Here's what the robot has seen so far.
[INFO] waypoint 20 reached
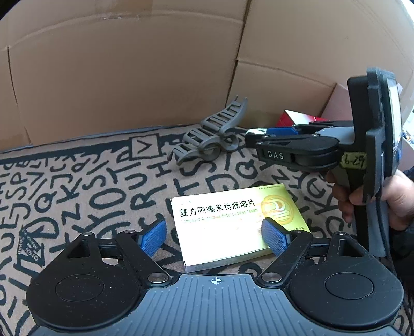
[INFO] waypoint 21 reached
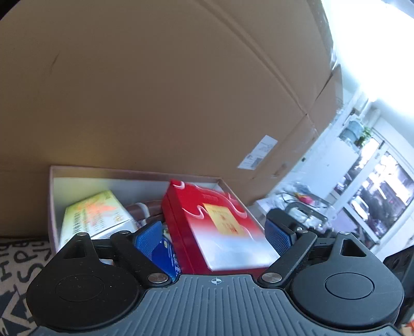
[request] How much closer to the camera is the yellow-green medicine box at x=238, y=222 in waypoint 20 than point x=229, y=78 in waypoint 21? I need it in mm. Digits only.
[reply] 50
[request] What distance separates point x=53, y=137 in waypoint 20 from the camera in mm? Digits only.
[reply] 218
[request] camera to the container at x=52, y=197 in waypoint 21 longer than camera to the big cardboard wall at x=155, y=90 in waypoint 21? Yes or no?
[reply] No.
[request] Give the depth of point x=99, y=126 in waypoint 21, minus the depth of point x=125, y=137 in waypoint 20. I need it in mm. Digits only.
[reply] -95
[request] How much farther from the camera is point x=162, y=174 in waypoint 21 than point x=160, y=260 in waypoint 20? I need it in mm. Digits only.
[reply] 119
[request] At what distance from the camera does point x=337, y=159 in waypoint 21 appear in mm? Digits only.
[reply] 1053
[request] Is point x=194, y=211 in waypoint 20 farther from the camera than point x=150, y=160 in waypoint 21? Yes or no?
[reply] No.
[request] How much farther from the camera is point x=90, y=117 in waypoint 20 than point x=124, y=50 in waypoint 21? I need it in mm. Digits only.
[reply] 106
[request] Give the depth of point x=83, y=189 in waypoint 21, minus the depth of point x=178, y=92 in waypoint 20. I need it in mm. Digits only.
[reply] -69
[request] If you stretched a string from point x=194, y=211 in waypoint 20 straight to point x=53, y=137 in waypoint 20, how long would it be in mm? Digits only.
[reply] 255
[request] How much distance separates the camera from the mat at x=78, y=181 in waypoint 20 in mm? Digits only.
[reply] 187
